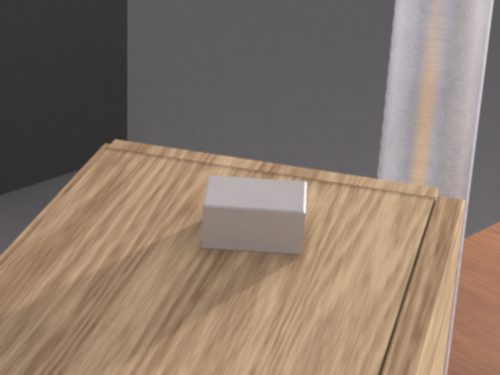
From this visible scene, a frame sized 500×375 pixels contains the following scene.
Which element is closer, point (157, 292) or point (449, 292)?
point (157, 292)

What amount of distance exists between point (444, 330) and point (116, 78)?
3374mm

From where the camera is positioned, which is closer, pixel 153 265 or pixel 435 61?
pixel 153 265

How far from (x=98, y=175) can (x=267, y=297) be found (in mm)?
141

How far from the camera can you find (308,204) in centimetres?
63.0

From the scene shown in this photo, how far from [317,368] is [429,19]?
463mm

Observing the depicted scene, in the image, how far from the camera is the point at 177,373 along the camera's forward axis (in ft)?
1.623

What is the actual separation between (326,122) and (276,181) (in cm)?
382.0

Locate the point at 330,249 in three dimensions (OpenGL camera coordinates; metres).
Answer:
(0.036, -0.028, -0.589)

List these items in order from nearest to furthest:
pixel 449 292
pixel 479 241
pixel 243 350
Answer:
pixel 243 350 → pixel 449 292 → pixel 479 241

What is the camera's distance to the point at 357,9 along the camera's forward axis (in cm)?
553.5

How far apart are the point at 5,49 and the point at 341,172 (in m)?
1.115

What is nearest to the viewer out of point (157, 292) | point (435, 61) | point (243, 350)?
point (243, 350)

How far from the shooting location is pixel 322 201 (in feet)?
2.078

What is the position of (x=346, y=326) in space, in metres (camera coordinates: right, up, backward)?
(0.040, -0.057, -0.530)

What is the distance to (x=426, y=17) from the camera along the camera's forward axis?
2.993ft

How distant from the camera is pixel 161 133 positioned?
13.962 ft

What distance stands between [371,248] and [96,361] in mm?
152

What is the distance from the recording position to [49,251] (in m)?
0.576

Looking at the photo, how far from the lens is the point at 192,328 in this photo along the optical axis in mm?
524

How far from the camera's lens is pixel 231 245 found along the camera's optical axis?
0.582 m

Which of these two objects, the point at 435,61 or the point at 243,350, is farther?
the point at 435,61

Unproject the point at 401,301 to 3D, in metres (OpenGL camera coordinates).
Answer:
(0.064, -0.048, -0.550)
